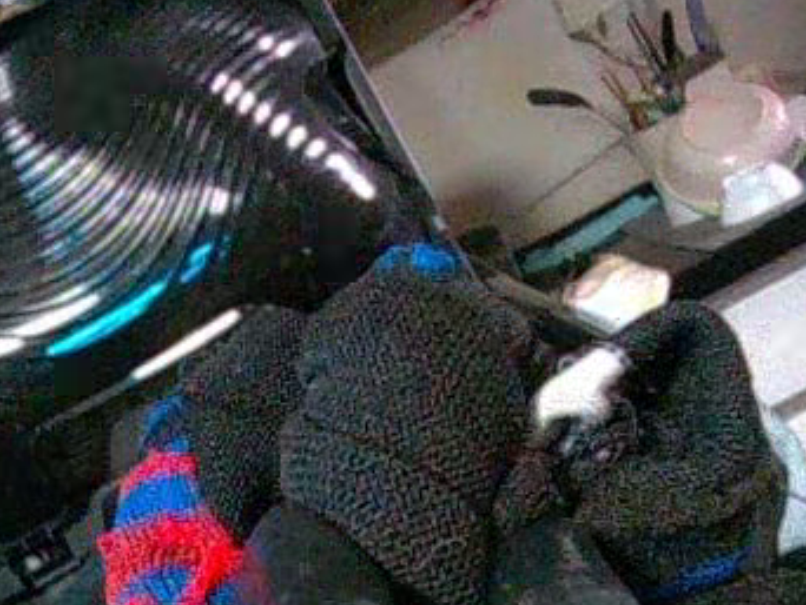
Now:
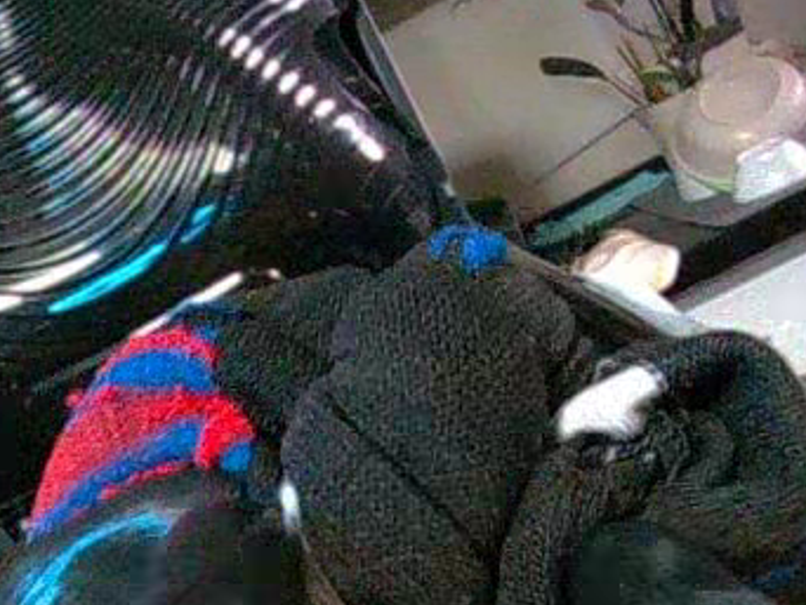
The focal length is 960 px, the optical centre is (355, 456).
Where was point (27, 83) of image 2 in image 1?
[25, 133]
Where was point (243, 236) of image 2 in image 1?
[240, 273]
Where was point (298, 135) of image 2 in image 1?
[290, 175]
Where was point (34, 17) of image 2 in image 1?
[31, 69]
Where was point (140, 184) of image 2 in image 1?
[138, 227]
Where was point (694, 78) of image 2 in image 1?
[677, 105]
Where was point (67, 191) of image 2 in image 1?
[66, 237]
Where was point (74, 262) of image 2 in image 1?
[74, 305]
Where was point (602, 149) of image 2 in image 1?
[590, 176]
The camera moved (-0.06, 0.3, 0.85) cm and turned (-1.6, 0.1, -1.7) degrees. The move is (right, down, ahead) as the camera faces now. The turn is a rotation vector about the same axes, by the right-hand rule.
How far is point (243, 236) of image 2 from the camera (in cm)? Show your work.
In image 1: (240, 273)
Lens distortion: small
Without the rotation = (240, 273) rotated by (1.6, -0.1, 1.7) degrees = (244, 242)
Parallax in y = 242 - 236 = 6 px, too small to triangulate
Estimated depth ≈ 64.9 cm
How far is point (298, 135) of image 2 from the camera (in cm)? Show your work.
In image 1: (290, 175)
Lens distortion: small
Without the rotation = (290, 175) rotated by (1.6, -0.1, 1.7) degrees = (297, 144)
Parallax in y = 144 - 135 = 9 px, too small to triangulate
Estimated depth ≈ 61.1 cm
